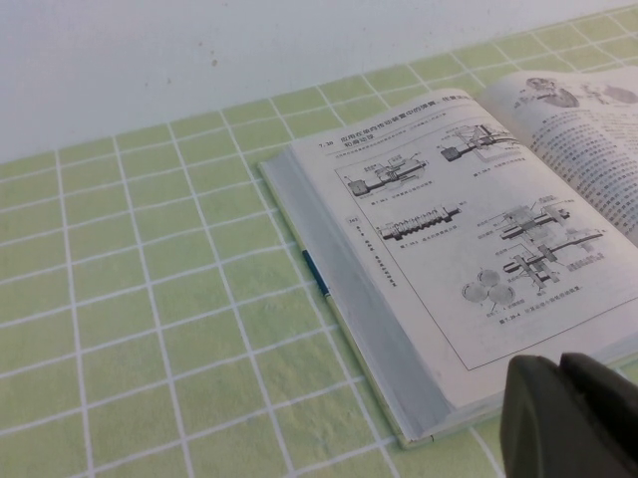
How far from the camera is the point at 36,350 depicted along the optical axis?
1.198 feet

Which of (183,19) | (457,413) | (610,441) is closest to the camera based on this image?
(610,441)

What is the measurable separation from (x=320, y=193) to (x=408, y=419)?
0.609 ft

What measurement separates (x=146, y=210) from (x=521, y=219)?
270 millimetres

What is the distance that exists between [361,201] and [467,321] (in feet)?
0.41

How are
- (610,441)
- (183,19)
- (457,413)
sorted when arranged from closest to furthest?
(610,441) → (457,413) → (183,19)

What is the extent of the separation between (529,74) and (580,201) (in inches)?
7.00

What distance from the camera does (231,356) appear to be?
0.36 metres

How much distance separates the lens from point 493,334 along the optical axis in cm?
34.1

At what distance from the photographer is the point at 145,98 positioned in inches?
20.35

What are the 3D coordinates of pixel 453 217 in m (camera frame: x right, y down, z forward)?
(0.094, -0.020, 0.409)

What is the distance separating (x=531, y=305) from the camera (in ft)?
1.16

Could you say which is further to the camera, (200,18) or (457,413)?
(200,18)

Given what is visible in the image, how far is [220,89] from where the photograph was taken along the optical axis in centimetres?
54.0

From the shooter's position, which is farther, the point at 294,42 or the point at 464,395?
the point at 294,42

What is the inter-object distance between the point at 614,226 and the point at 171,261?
302 millimetres

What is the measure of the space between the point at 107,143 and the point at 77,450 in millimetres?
284

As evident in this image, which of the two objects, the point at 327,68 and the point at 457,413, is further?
the point at 327,68

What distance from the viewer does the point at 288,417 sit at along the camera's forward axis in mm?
327

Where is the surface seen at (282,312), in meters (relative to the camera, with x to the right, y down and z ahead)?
(-0.021, 0.042, 0.379)

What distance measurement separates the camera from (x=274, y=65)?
0.55 m

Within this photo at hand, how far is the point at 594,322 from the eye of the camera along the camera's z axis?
0.34 metres

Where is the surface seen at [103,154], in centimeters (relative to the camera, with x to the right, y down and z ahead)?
(-17.8, -7.7, 50.7)
